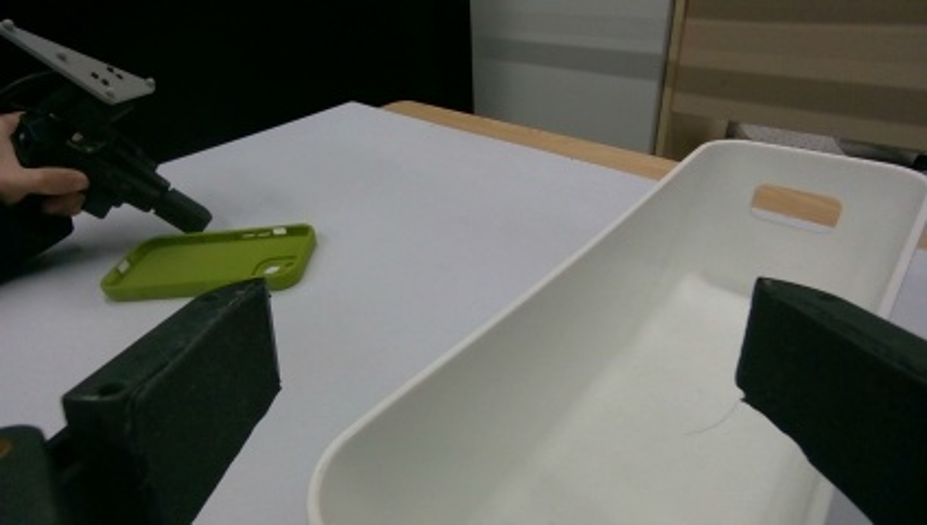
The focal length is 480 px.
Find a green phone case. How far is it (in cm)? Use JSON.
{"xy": [178, 265], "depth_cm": 38.0}
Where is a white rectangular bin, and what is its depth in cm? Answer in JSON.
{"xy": [573, 421], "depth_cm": 23.0}
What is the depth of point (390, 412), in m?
0.13
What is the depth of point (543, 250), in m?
0.36
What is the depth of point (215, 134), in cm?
107.4
